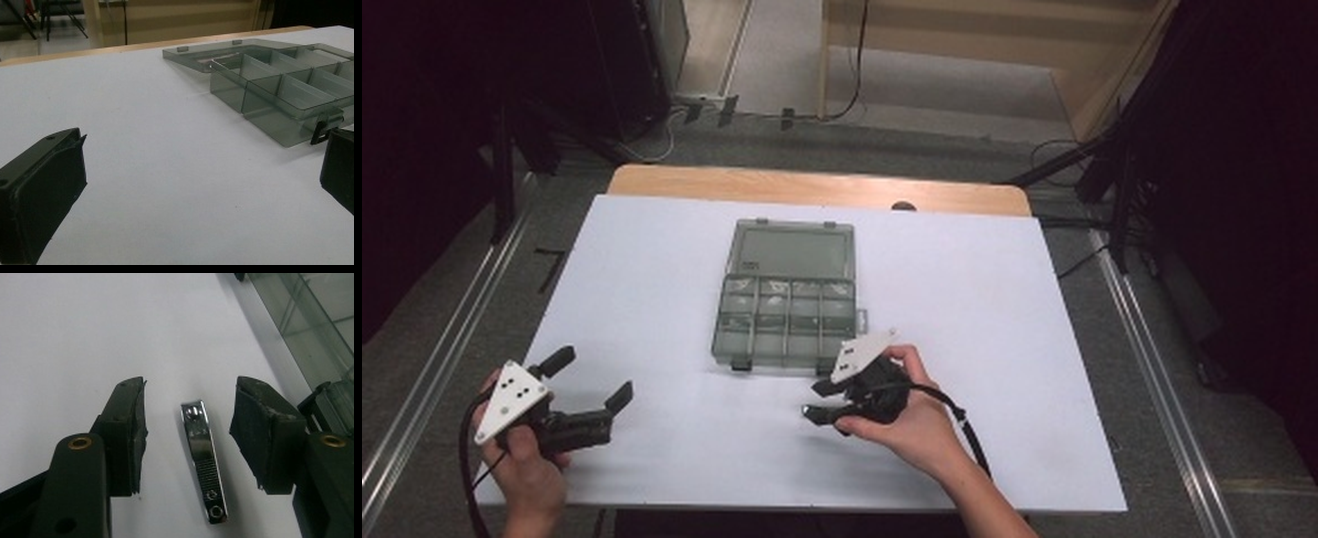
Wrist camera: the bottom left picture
Along whichever side is longest, how long is the chrome nail clipper at (204,463)?
A) 3 in B) 2 in
=> B
What's the depth to the chrome nail clipper at (204,463)?
A) 3 in B) 5 in
=> B
